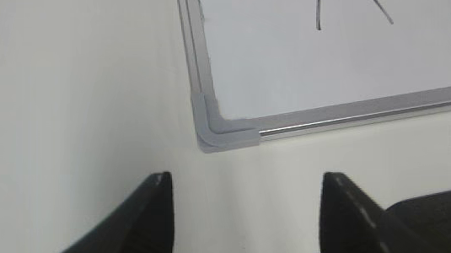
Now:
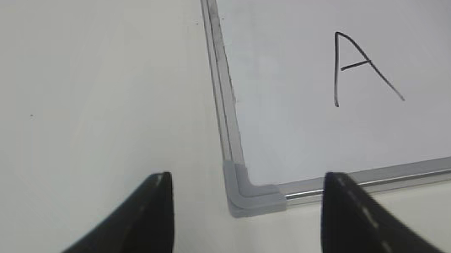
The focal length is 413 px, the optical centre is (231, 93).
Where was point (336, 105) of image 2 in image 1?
[318, 29]
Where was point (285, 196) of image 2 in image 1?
[259, 133]
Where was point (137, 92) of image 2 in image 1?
[87, 6]
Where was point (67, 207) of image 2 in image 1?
[15, 143]
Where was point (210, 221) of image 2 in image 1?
[177, 158]
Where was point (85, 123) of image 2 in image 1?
[27, 43]
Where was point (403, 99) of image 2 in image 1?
[391, 22]
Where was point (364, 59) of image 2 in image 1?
out of view
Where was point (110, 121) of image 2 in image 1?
[57, 41]
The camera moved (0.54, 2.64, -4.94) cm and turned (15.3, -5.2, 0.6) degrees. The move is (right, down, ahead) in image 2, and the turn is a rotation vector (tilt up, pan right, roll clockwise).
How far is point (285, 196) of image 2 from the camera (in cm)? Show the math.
Match in image 1: (259, 133)
Lens distortion: small
Corrected for the turn = (259, 133) rotated by (-15.3, 5.2, -0.6) degrees = (301, 251)
Shift in y = 251 - 196 = 55 px
Pixels from centre = 251 - 93 = 158 px
Depth = (focal length * move down - pixels from centre * move ahead) / shift = (413 * 2.64 - 158 * (-4.94)) / 55 = (1090.32 - (-780.52)) / 55 = 1870.84 / 55 = 34.0 cm
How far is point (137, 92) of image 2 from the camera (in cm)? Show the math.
Match in image 1: (87, 6)
Lens distortion: small
Corrected for the turn = (87, 6) rotated by (-15.3, 5.2, -0.6) degrees = (130, 120)
Shift in y = 120 - 92 = 28 px
Pixels from centre = 120 - 93 = 27 px
Depth = (focal length * move down - pixels from centre * move ahead) / shift = (413 * 2.64 - 27 * (-4.94)) / 28 = (1090.32 - (-133.38)) / 28 = 1223.7 / 28 = 43.7 cm
